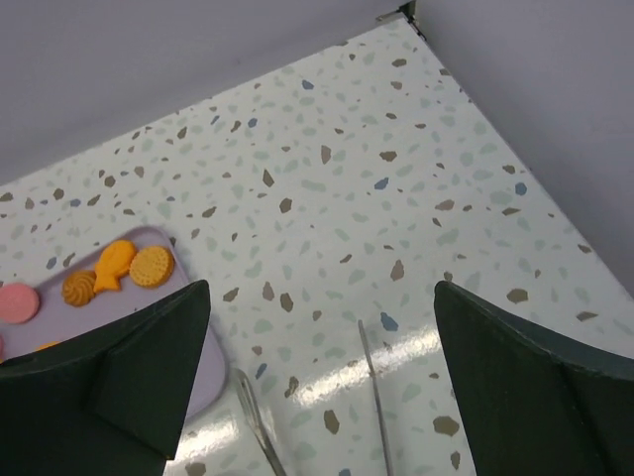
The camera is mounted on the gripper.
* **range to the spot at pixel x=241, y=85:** 53 centimetres.
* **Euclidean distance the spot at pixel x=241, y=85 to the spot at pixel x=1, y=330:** 41 centimetres.
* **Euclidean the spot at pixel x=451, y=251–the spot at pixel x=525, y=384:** 32 centimetres.
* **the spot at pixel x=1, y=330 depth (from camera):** 42 centimetres.
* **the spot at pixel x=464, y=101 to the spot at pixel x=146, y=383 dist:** 48 centimetres.
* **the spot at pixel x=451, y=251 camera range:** 39 centimetres.
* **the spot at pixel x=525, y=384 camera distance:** 8 centimetres.
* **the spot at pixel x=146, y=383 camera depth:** 10 centimetres.
